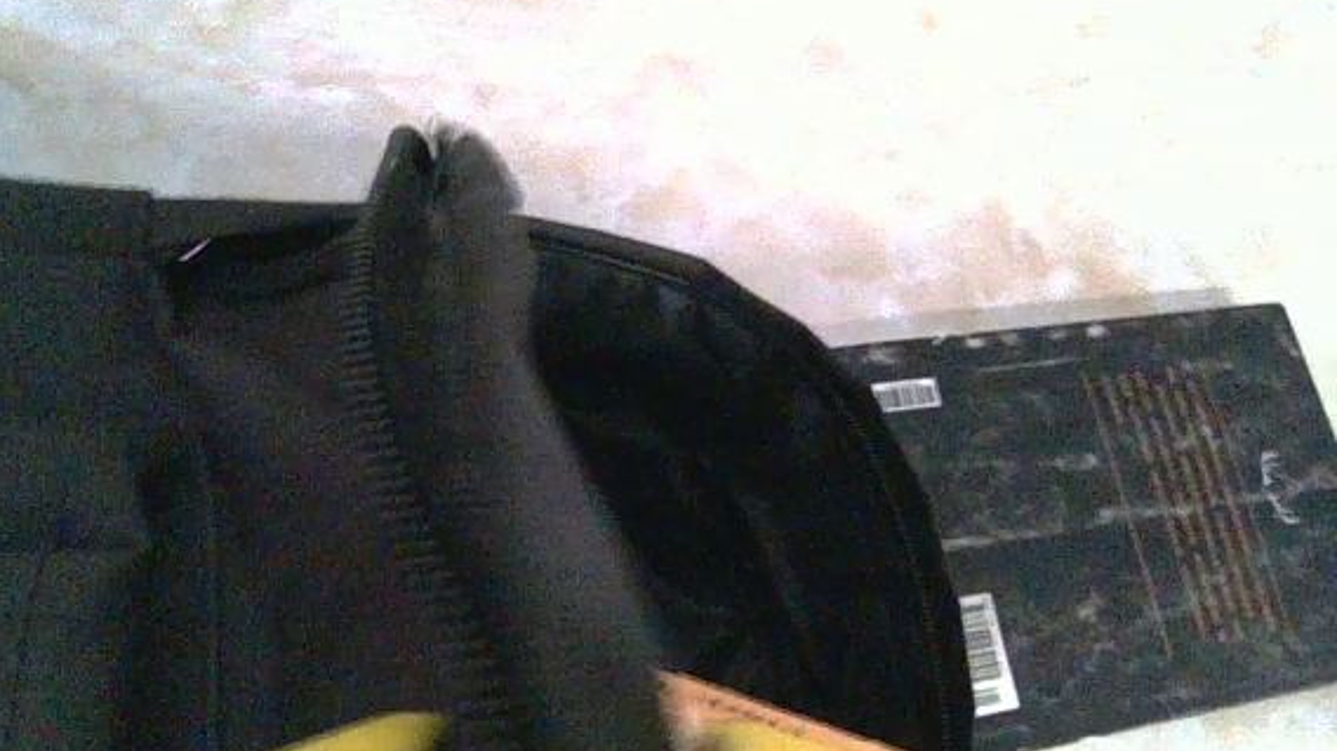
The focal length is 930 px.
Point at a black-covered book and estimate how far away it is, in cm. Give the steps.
Pixel: (1131, 474)
Opposite edges: (1069, 326), (1159, 718)
Apparent span = sqrt((1159 - 1069)**2 + (718 - 326)**2) = 402 px
True span ~ 14.2 cm
Depth = focal length * true span / apparent span = 930 * 14.2 / 402 = 32.9 cm
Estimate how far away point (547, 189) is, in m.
0.345
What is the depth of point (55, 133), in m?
0.317
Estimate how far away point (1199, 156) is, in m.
0.411
